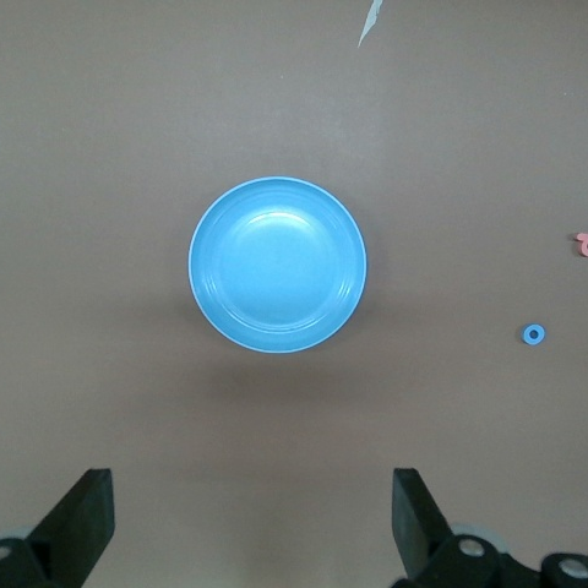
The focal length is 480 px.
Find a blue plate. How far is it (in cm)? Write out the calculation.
Pixel: (276, 257)
Edges: (189, 264), (365, 264)
Apparent size = 365 − 189 = 176 px
True size ≈ 19.7 cm
Depth = focal length × true size / apparent size = 480 × 19.7 / 176 = 53.7 cm
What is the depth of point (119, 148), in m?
0.529
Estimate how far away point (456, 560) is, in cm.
10.0
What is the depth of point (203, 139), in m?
0.527
